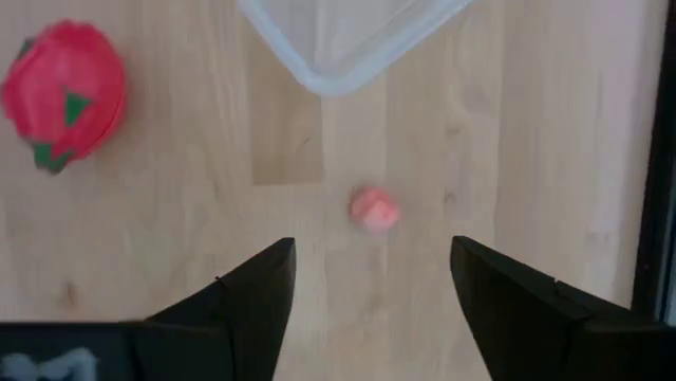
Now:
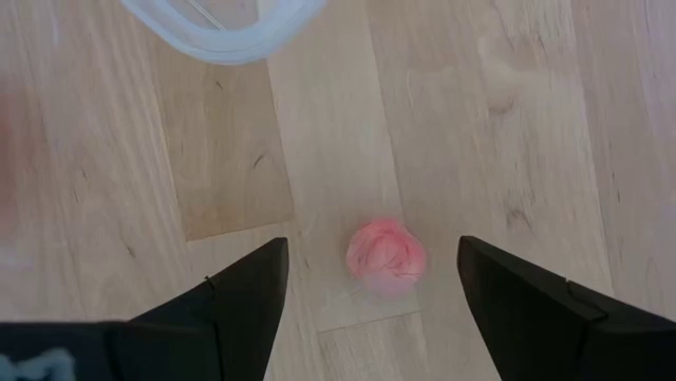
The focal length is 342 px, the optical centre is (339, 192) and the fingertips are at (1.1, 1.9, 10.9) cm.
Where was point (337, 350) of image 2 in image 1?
[335, 262]
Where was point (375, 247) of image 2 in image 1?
[372, 205]
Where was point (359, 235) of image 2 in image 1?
[363, 197]
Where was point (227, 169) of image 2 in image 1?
[286, 143]
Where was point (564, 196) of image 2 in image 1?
[478, 188]
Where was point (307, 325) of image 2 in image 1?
[320, 245]
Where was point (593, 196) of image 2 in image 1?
[494, 189]
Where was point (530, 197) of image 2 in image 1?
[460, 186]
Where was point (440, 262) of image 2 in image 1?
[404, 219]
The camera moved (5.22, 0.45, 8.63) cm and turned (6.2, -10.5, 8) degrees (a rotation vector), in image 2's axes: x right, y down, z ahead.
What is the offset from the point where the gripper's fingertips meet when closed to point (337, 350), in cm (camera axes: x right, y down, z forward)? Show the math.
Same point in image 1: (335, 262)
Lens distortion: small
Corrected for the turn = (335, 262) rotated by (-6.2, 10.5, -8) degrees = (412, 299)
Disparity in x = 412 - 337 = 75 px
Pixels from centre = 412 - 339 = 73 px
Depth = (focal length * move right - pixels from centre * move ahead) / disparity = (342 * 5.22 - 73 * 8.63) / 75 = (1785.24 - 629.99) / 75 = 1155.25 / 75 = 15.4 cm
Right of the camera = (x - centre x) * depth / focal length = (337 - 339) * 15.4 / 342 = -0.1 cm
Down from the camera = (y - centre y) * depth / focal length = (350 - 192) * 15.4 / 342 = 7.1 cm
From the fingertips = (right, down, depth) - fingertips = (-0.1, 7.1, 15.4) - (1.1, 1.9, 10.9) = (-1.2, 5.2, 4.5) cm
Is that point where the fingertips would close? no
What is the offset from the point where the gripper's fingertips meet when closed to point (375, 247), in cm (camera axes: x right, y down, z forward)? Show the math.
Same point in image 1: (372, 205)
Lens distortion: small
Corrected for the turn = (372, 205) rotated by (-6.2, 10.5, -8) degrees = (442, 234)
Disparity in x = 442 - 375 = 67 px
Pixels from centre = 442 - 339 = 103 px
Depth = (focal length * move right - pixels from centre * move ahead) / disparity = (342 * 5.22 - 103 * 8.63) / 67 = (1785.24 - 888.89) / 67 = 896.35 / 67 = 13.4 cm
Right of the camera = (x - centre x) * depth / focal length = (375 - 339) * 13.4 / 342 = 1.4 cm
Down from the camera = (y - centre y) * depth / focal length = (247 - 192) * 13.4 / 342 = 2.2 cm
From the fingertips = (right, down, depth) - fingertips = (1.4, 2.2, 13.4) - (1.1, 1.9, 10.9) = (0.3, 0.3, 2.5) cm
Is that point where the fingertips would close? no
